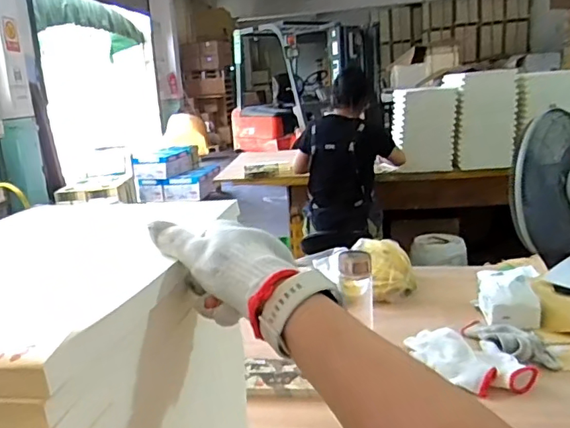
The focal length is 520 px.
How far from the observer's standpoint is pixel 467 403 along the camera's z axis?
0.280m

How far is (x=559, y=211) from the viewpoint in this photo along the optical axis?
4.902 feet

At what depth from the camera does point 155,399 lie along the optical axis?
349mm

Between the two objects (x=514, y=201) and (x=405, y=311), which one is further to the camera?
(x=514, y=201)

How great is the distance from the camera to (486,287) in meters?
1.139

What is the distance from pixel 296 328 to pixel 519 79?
2.657 metres

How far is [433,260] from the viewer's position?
102.70 inches

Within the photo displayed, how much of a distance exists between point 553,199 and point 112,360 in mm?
1460

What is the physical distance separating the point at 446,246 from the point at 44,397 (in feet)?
8.351

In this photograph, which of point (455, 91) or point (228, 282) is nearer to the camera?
point (228, 282)

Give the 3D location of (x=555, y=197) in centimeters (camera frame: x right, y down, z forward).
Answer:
(73.4, -4.7, 148.4)

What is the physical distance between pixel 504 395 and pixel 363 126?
5.214 feet

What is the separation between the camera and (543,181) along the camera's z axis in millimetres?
1485

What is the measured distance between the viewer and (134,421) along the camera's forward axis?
1.034 feet

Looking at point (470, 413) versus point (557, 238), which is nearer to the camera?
point (470, 413)

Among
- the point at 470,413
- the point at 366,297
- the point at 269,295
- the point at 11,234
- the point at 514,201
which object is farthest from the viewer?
the point at 514,201

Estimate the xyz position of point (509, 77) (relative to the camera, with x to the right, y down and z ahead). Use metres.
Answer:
(1.082, -0.663, 2.602)

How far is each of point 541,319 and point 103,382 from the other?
3.373 ft

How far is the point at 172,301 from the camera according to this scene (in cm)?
39.4

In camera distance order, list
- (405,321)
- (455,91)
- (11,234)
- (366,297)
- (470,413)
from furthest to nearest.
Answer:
(455,91) > (405,321) > (366,297) > (11,234) > (470,413)

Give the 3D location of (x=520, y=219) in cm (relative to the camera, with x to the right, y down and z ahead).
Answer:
(62.8, 1.4, 145.3)

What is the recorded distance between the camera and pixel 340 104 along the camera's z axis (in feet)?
7.829

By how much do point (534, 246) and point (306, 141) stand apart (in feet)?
3.893
